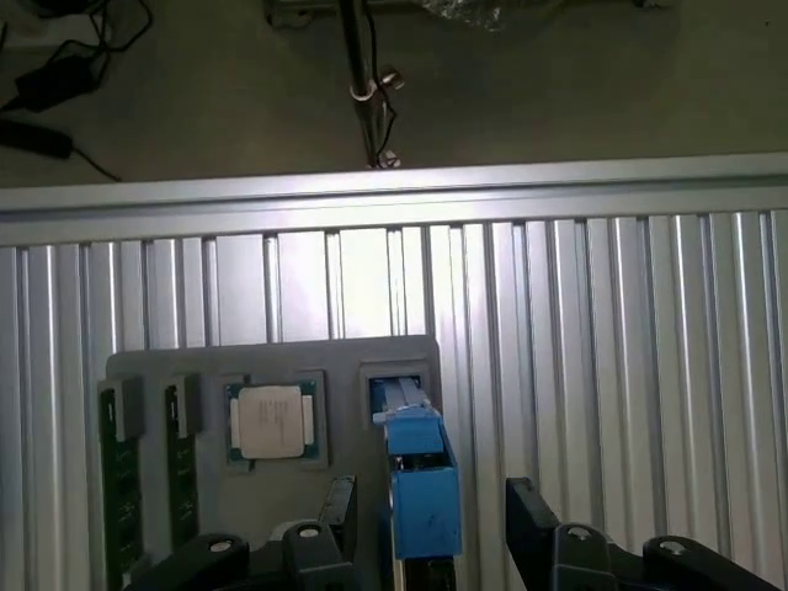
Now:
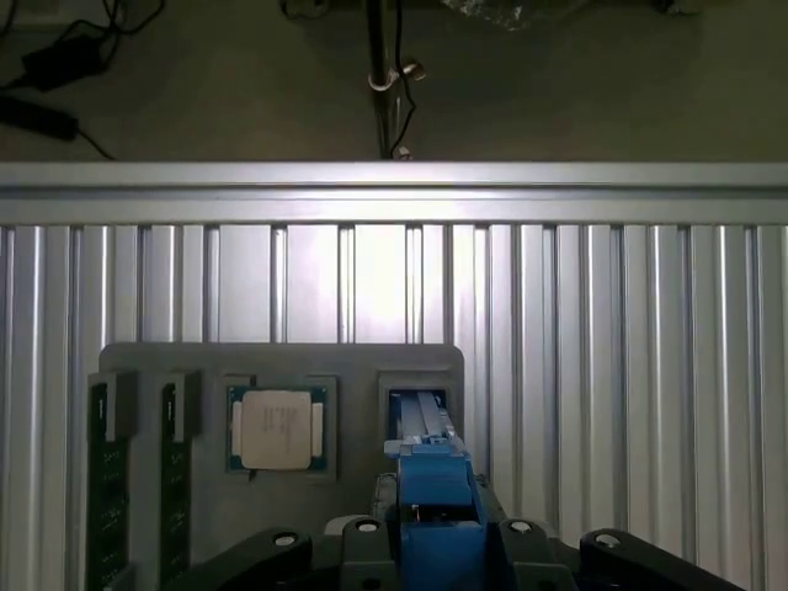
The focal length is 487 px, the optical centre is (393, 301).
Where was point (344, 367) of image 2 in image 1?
[329, 361]
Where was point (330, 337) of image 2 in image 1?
[322, 335]
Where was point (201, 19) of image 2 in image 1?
[188, 34]
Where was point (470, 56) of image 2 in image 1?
[454, 58]
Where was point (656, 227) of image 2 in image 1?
[617, 219]
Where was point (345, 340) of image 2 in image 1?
[336, 336]
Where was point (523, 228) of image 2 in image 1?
[494, 226]
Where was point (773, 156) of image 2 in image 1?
[754, 143]
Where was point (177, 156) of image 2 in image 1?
[171, 169]
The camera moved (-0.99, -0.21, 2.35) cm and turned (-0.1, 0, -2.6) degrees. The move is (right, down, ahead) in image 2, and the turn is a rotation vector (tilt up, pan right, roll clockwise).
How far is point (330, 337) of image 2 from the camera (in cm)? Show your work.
Match in image 1: (322, 335)
Lens distortion: small
With the camera's turn undone = (322, 335) rotated by (0.1, 0, 2.6) degrees = (321, 331)
Parallax in x = 321 − 330 = -9 px, too small to triangulate
Depth by eye ≈ 28.0 cm
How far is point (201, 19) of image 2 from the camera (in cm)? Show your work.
Match in image 1: (188, 34)
Lens distortion: small
With the camera's turn undone = (188, 34) rotated by (0.1, 0, 2.6) degrees = (200, 24)
Parallax in y = 24 − 19 = 5 px, too small to triangulate
Depth by eye ≈ 113.8 cm
